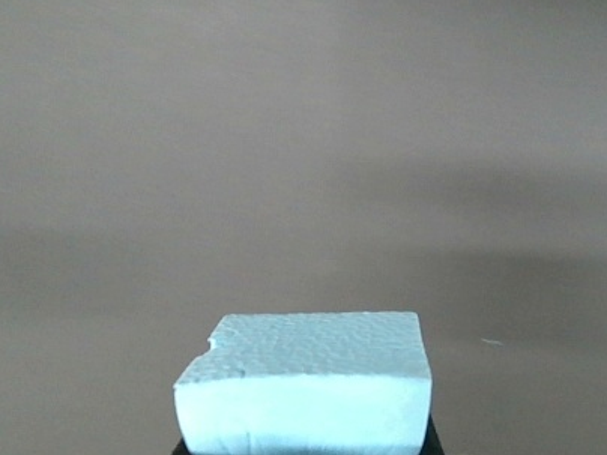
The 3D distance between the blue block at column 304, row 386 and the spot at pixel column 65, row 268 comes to 39.5 cm.
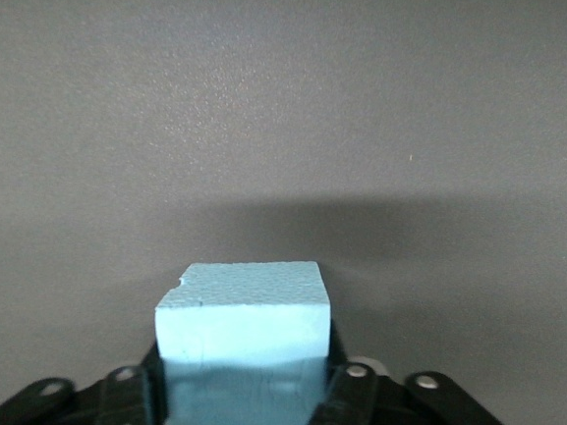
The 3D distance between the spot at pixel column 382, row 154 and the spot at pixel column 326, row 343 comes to 8.7 cm.
